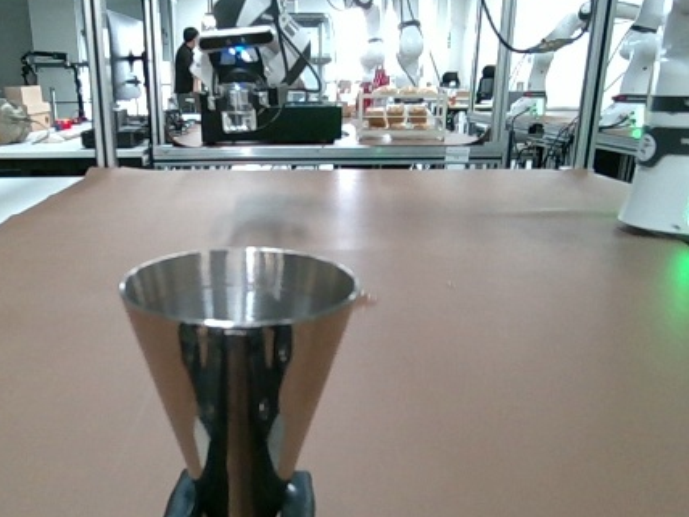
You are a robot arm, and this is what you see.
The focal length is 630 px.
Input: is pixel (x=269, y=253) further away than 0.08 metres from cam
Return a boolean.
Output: True
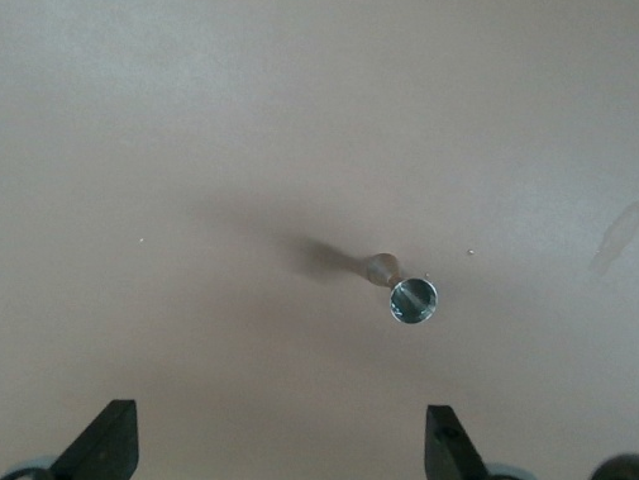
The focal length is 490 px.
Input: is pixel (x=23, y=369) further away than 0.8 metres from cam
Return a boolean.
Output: False
